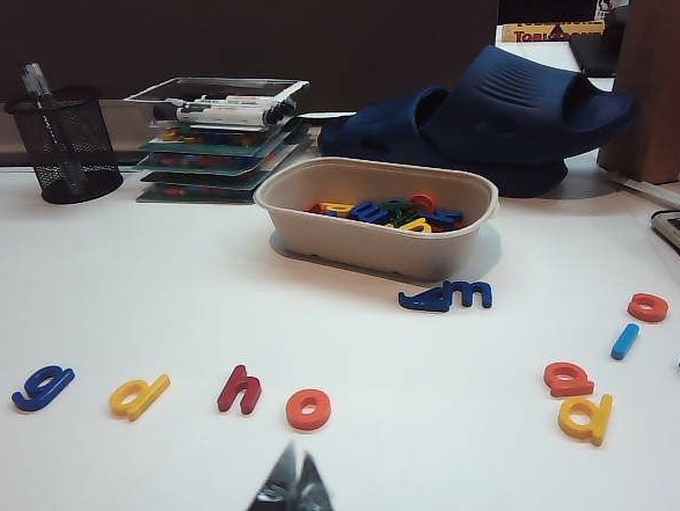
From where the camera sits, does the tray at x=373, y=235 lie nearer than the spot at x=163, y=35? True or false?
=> true
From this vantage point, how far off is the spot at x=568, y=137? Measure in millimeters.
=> 451 mm
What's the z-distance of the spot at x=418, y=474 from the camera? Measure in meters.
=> 0.252 m
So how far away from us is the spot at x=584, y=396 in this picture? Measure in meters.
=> 0.288 m
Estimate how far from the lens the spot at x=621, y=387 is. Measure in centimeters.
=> 29.0 cm
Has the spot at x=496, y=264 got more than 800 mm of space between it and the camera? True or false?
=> false
